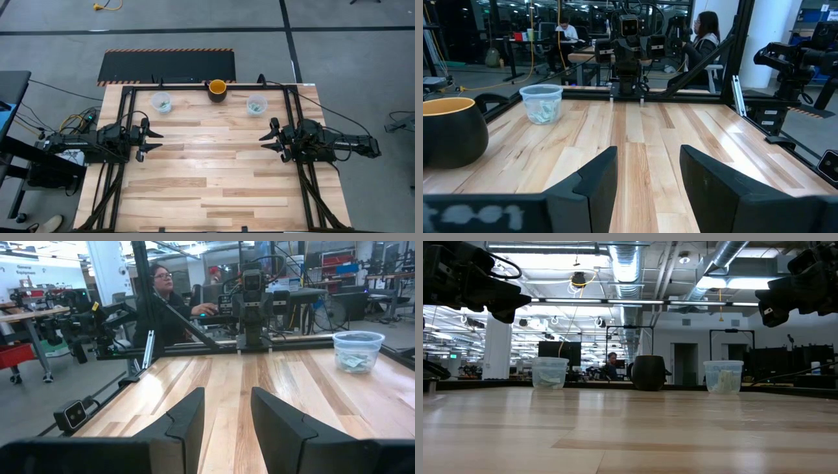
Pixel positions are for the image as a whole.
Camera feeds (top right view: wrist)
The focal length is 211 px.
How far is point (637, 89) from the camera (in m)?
0.784
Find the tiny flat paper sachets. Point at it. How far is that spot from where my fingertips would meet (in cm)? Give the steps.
Where the fingertips would meet: pixel (651, 155), depth ≈ 11.0 cm
Tiny flat paper sachets: pixel (543, 111), depth ≈ 53.2 cm
Forward = object depth − fingertip depth = 53.2 − 11.0 = 42.2 cm
Right of the fingertips ≈ -23.6 cm
Down from the fingertips ≈ -3.6 cm
Straight-line distance = √(forward² + right² + down²) = √(42.2² + (-23.6)² + (-3.6)²) = 48.5 cm
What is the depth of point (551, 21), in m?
3.893
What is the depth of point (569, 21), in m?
3.831
